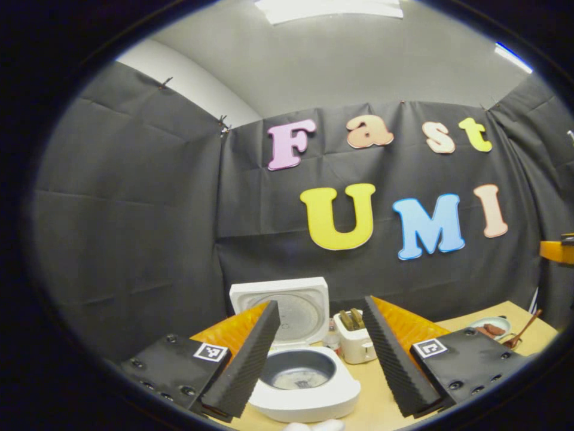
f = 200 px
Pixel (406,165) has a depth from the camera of 790 millimetres.
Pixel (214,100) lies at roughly 1831 millimetres from the camera.
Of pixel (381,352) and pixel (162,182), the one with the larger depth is pixel (162,182).
